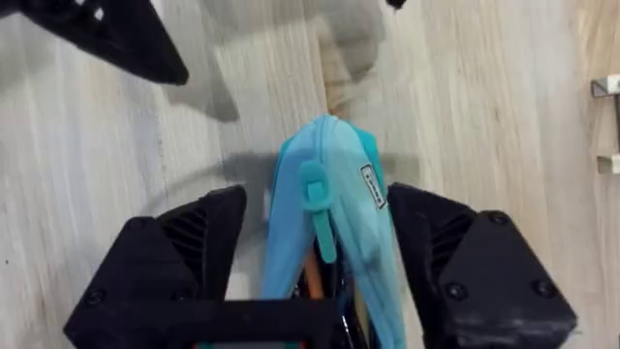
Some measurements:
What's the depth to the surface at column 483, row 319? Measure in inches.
About 4.6in.

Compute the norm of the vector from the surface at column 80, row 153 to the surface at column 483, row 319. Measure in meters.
Roughly 0.298m.

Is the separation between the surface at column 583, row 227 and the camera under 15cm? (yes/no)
no

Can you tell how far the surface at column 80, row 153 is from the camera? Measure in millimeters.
It's 280mm away.

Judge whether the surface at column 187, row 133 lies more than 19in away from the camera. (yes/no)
no

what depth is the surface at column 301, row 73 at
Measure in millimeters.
Estimated at 292mm.

